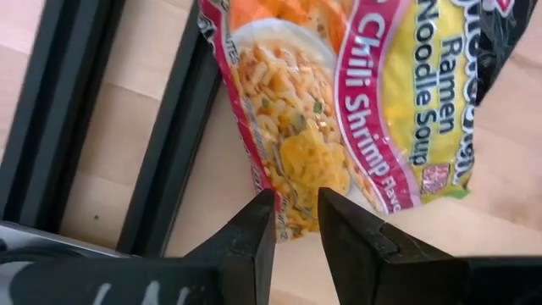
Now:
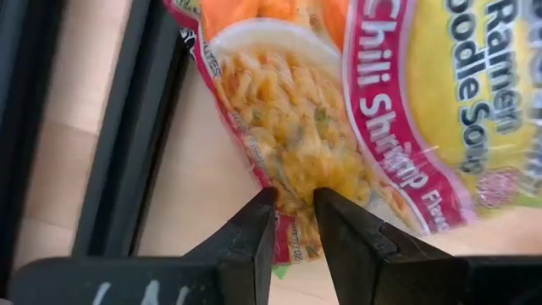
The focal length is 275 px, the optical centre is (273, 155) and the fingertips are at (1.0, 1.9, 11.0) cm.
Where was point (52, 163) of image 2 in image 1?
[105, 120]
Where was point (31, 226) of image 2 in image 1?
[82, 177]
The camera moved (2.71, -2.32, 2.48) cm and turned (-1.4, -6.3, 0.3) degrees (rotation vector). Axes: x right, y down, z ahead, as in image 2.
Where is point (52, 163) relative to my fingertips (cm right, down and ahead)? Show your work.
In image 1: (105, 120)
Lens distortion: small
Without the rotation = (105, 120) rotated by (1.4, 6.3, -0.3) degrees = (143, 116)
Disparity in x = 143 - 52 = 91 px
Pixels from centre = 143 - 273 = -130 px
Depth = (focal length * move right - pixels from centre * move ahead) / disparity = (275 * 2.71 - (-130) * 2.48) / 91 = (745.25 - (-322.4)) / 91 = 1067.65 / 91 = 11.7 cm
Right of the camera = (x - centre x) * depth / focal length = (52 - 273) * 11.7 / 275 = -9.4 cm
Down from the camera = (y - centre y) * depth / focal length = (163 - 155) * 11.7 / 275 = 0.3 cm
Offset = (right, down, depth) - fingertips = (-9.4, 0.3, 11.7) - (1.0, 1.9, 11.0) = (-10.4, -1.6, 0.7) cm
If I closed now, would that point be between the fingertips? no
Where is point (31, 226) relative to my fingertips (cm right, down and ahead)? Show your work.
In image 1: (82, 177)
Lens distortion: small
Without the rotation = (82, 177) rotated by (1.4, 6.3, -0.3) degrees = (124, 170)
Disparity in x = 124 - 31 = 93 px
Pixels from centre = 124 - 273 = -149 px
Depth = (focal length * move right - pixels from centre * move ahead) / disparity = (275 * 2.71 - (-149) * 2.48) / 93 = (745.25 - (-369.52)) / 93 = 1114.77 / 93 = 12.0 cm
Right of the camera ~ -10.7 cm
Down from the camera ~ 3.2 cm
Offset = (right, down, depth) - fingertips = (-10.7, 3.2, 12.0) - (1.0, 1.9, 11.0) = (-11.7, 1.3, 1.0) cm
If I closed now, would that point be between the fingertips? no
